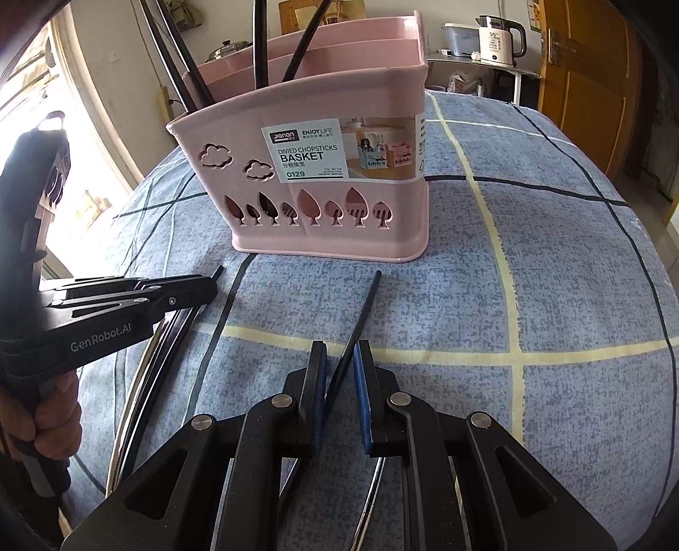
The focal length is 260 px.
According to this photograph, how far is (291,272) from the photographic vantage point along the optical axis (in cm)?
16.3

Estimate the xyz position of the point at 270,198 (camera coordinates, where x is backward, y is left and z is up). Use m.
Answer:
(-0.145, 0.040, 0.050)

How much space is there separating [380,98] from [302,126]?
37 mm

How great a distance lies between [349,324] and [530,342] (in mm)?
99

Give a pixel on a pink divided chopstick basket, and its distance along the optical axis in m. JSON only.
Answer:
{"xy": [339, 203], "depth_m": 0.136}

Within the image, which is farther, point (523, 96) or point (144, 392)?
point (523, 96)

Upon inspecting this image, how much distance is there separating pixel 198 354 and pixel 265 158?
0.120 meters

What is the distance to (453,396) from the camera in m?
0.102

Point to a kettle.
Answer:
[496, 38]

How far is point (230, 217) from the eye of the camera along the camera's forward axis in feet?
0.554

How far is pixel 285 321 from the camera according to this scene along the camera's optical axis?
0.471 ft

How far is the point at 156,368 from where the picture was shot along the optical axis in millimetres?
138

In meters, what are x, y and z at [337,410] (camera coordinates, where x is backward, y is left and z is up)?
(-0.110, 0.000, -0.058)

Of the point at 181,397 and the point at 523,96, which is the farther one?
the point at 523,96

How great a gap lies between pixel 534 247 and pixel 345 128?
0.462 feet

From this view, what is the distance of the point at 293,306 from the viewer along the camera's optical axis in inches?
5.85

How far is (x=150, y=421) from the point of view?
0.385 ft

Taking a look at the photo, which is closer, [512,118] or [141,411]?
[141,411]

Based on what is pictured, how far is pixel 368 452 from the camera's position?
0.066 meters
